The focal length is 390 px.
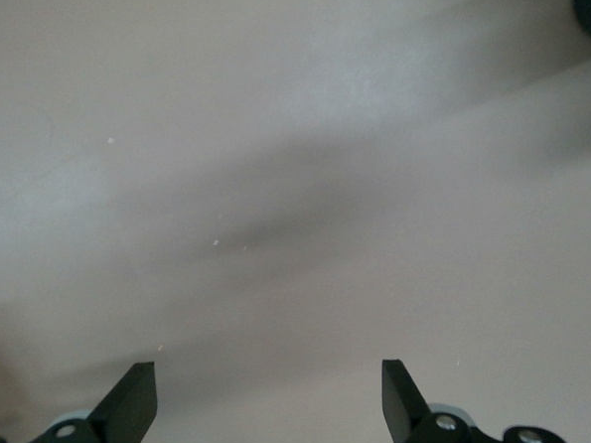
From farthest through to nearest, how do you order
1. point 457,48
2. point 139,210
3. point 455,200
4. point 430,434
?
point 139,210 → point 455,200 → point 457,48 → point 430,434

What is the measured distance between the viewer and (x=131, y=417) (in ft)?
0.412

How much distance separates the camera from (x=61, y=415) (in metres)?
0.562

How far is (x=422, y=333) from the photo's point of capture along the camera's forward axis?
0.483 metres

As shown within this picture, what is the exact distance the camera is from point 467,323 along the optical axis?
1.560 ft

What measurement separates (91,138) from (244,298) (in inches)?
10.54

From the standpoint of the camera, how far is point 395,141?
42.9 cm

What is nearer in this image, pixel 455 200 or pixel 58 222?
pixel 455 200

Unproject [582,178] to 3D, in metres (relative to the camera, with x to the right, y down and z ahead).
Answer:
(0.318, -0.048, 0.423)

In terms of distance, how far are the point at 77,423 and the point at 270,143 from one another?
1.207ft

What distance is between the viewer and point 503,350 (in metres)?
0.480

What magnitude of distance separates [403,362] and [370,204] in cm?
21.5

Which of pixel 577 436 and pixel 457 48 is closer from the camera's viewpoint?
pixel 457 48

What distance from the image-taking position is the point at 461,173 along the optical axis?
0.432m

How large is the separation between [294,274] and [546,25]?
0.379m

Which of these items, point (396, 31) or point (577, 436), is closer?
point (396, 31)

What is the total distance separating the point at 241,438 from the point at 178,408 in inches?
3.98

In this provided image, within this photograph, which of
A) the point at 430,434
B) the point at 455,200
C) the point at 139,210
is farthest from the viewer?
the point at 139,210

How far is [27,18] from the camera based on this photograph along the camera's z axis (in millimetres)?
428

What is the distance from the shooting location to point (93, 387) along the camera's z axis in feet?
1.785

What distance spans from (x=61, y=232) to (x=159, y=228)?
0.434 feet

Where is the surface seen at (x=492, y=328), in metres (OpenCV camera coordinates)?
(0.245, 0.133, 0.474)

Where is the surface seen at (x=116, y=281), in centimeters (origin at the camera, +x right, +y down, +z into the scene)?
(-23.4, 7.9, 49.9)
